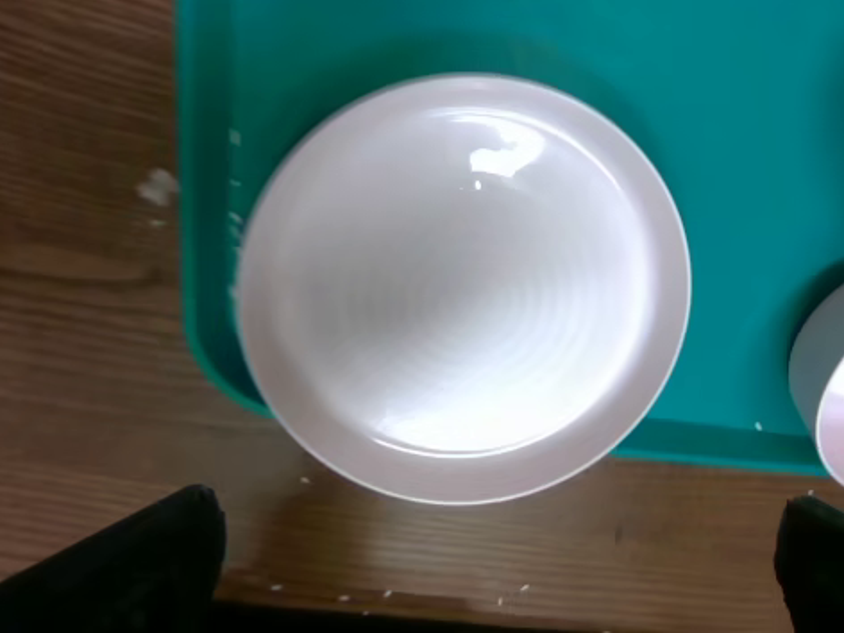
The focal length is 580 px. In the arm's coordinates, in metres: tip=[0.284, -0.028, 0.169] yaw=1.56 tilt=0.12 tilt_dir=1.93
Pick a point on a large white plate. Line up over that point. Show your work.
Large white plate: at (464, 283)
Spot straight below the gripper: (458, 235)
Gap right in the image ≈ 0.002 m
Gap up in the image ≈ -0.023 m
Image right, in the arm's axes = (cos(yaw), sin(yaw)) = (cos(1.56), sin(1.56)) = (0.011, 1.000)
Image up, in the arm's axes = (-sin(yaw), cos(yaw)) = (-1.000, 0.011)
Move = gap right · image right + gap up · image up = 0.002 · (0.011, 1.000) + (-0.023) · (-1.000, 0.011) = (0.023, 0.002) m
New position = tip + move = (0.284, -0.028) + (0.023, 0.002) = (0.307, -0.026) m
Distance to move = √(0.023² + 0.002²) = 0.023 m
Lined up before the move (within 0.02 m)? 0.023 ≥ 0.02, so no
